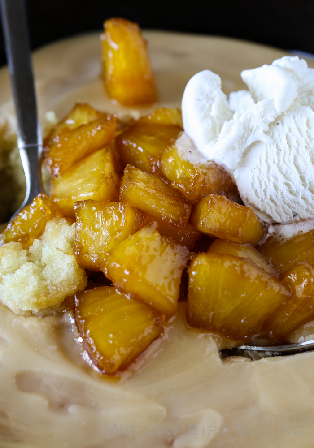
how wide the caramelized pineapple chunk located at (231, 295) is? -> 1.0 inches.
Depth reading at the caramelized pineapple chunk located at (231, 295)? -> 6.9 inches.
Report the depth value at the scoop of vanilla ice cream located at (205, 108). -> 7.9 inches.
